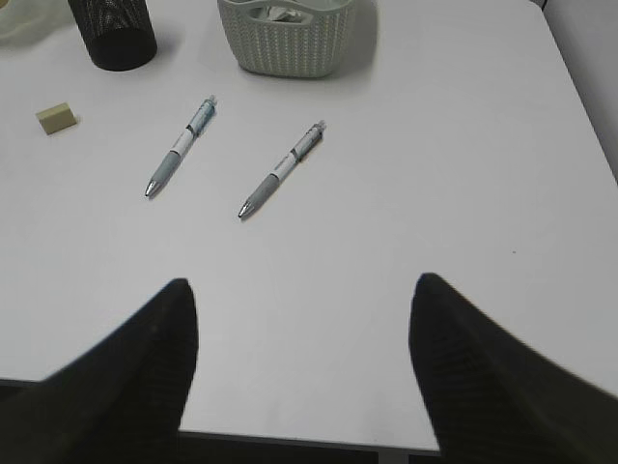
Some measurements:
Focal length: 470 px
> If I'm looking through this camera, how far away is the pen holder near <114, 35>?
About 52.3 cm.
> The basket near <294, 44> — depth?
About 50.2 cm.
> Tell me the distance from the viewpoint to pixel <146, 218>.
About 42.2 cm.
> Find the depth of pixel <78, 275>.
About 38.8 cm.
